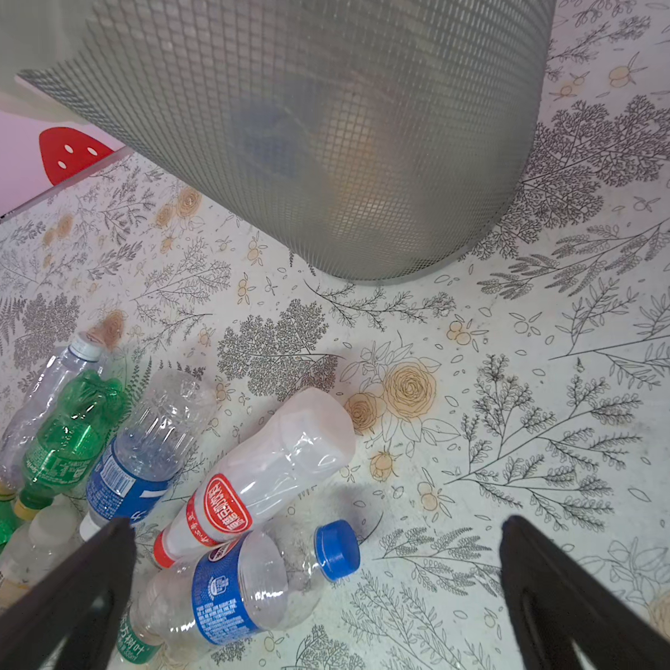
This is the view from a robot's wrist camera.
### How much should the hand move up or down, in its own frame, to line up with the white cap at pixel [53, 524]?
Down: 25.4 cm.

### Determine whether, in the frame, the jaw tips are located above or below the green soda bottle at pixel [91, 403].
Below.

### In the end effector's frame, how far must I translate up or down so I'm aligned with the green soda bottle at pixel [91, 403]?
Down: 14.8 cm.

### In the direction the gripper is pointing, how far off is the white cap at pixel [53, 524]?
19.8 cm.

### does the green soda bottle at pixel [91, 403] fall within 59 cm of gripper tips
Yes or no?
Yes.

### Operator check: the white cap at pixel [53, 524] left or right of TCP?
Left.

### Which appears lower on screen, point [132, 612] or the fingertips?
Point [132, 612].

